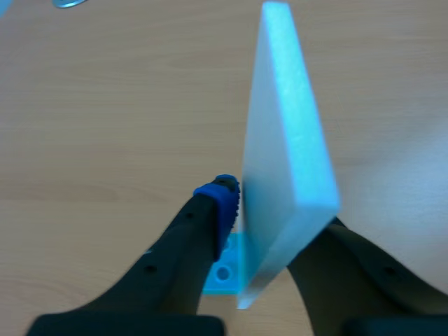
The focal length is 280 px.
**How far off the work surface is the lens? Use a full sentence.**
The camera is 185 millimeters above the work surface.

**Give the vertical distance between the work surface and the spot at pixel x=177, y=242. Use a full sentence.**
Measured up from the work surface, the spot at pixel x=177, y=242 is at 93 millimeters.

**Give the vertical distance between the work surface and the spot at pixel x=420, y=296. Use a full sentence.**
Measured up from the work surface, the spot at pixel x=420, y=296 is at 100 millimeters.

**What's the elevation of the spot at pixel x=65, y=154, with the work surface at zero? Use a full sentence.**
Measured up from the work surface, the spot at pixel x=65, y=154 is at 0 millimeters.

